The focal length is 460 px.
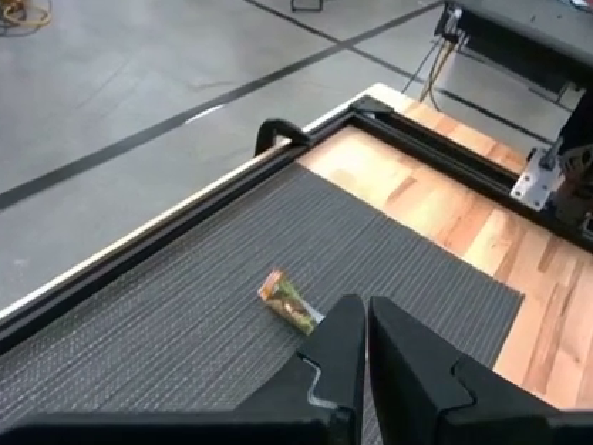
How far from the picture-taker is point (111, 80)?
2.380m

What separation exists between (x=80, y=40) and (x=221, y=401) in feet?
8.966

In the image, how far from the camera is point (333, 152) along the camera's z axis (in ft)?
2.312

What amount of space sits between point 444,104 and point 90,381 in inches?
110.38

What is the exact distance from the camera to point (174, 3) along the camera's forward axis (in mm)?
3166

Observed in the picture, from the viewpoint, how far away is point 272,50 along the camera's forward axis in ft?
9.551

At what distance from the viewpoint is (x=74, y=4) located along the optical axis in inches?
114.61

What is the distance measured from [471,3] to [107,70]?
2042 mm

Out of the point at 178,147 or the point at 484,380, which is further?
the point at 178,147

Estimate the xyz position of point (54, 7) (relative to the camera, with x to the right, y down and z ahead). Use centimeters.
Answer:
(-143.2, -127.5, 283.9)

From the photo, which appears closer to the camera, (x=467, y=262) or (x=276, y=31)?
(x=467, y=262)

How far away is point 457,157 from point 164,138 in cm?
162.1

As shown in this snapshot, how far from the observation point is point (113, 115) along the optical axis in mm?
2162

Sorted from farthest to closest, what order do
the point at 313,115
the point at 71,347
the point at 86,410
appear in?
the point at 313,115, the point at 71,347, the point at 86,410

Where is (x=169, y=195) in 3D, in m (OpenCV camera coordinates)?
(-0.488, -0.103, 1.826)

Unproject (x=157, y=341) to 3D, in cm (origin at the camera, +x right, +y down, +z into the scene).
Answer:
(-12.9, 11.2, 43.5)

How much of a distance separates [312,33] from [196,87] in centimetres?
115.8

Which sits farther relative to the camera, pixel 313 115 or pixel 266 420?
pixel 313 115

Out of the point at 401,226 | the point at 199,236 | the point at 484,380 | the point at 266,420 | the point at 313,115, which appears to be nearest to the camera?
the point at 266,420

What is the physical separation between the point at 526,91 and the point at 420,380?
11.997 ft

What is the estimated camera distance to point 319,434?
3.4 centimetres

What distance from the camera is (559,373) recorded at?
0.475 metres

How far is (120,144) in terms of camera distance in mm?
2015
